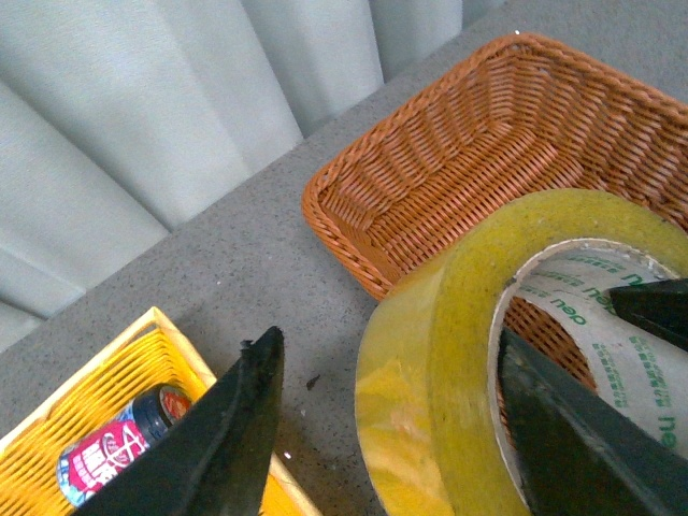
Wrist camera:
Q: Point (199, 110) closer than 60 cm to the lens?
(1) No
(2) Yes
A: 2
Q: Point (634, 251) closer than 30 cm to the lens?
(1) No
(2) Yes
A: 2
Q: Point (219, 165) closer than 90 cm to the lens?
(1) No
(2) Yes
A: 2
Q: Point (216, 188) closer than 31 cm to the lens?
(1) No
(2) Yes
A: 1
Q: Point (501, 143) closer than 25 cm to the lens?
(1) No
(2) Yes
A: 1
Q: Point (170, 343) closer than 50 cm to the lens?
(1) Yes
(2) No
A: 1
